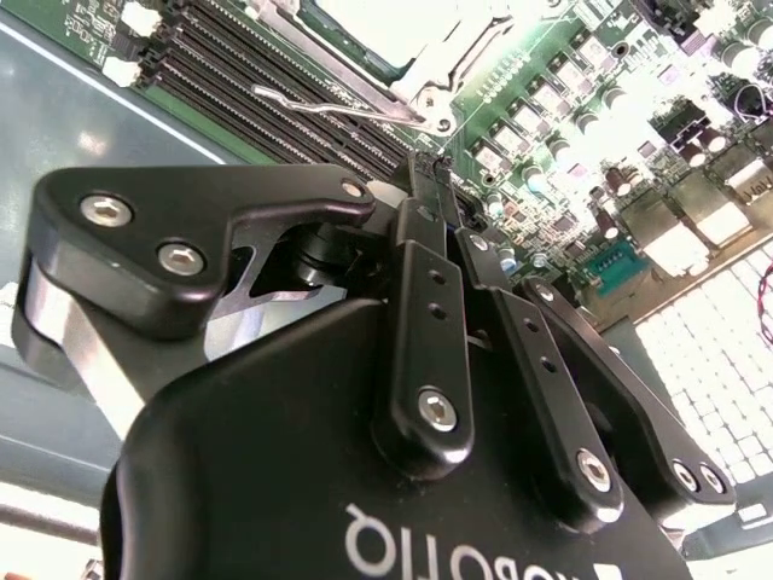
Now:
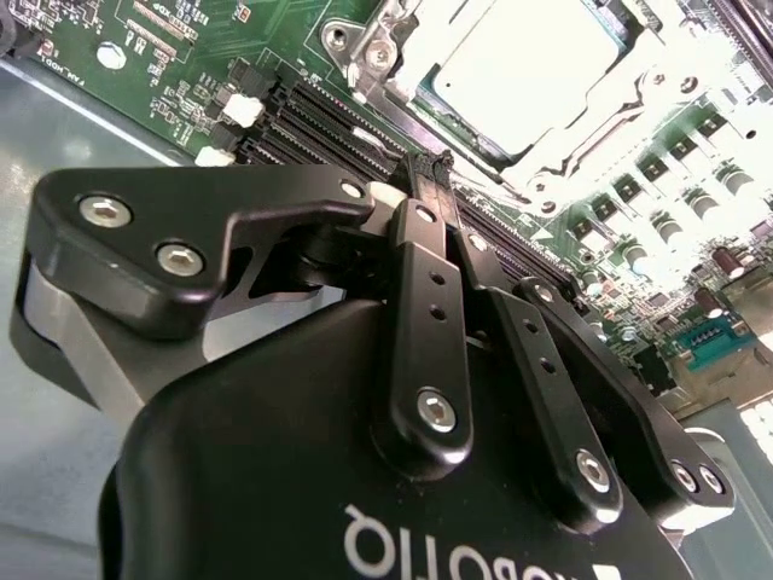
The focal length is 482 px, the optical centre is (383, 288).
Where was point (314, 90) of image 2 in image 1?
[209, 4]
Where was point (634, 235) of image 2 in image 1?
[529, 154]
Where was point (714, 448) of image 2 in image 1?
hidden
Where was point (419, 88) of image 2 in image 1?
[305, 3]
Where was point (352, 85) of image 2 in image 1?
[244, 0]
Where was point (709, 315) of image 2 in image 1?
[606, 236]
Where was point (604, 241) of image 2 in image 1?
[499, 159]
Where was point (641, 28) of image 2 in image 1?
out of view
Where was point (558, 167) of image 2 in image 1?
[446, 83]
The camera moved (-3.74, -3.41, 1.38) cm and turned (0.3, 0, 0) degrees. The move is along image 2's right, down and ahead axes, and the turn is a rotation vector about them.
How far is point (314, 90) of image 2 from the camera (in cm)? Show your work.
In image 1: (209, 4)
Lens distortion: small
With the camera's turn undone = (209, 4) rotated by (-0.3, 0, 0) degrees = (210, 7)
Shift in x = 210 - 314 = -104 px
Pixels from centre = 210 - 383 = -173 px
Depth = (focal length * move right - pixels from centre * move ahead) / shift = (482 * (-3.74) - (-173) * 1.38) / (-104) = (-1802.68 - (-238.74)) / (-104) = -1563.94 / (-104) = 15.0 cm
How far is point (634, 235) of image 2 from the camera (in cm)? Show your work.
In image 1: (529, 154)
Lens distortion: small
With the camera's turn undone = (529, 154) rotated by (-0.3, 0, 0) degrees = (529, 157)
Shift in x = 529 - 634 = -105 px
Pixels from centre = 529 - 383 = 146 px
Depth = (focal length * move right - pixels from centre * move ahead) / shift = (482 * (-3.74) - 146 * 1.38) / (-105) = (-1802.68 - 201.48) / (-105) = -2004.16 / (-105) = 19.1 cm
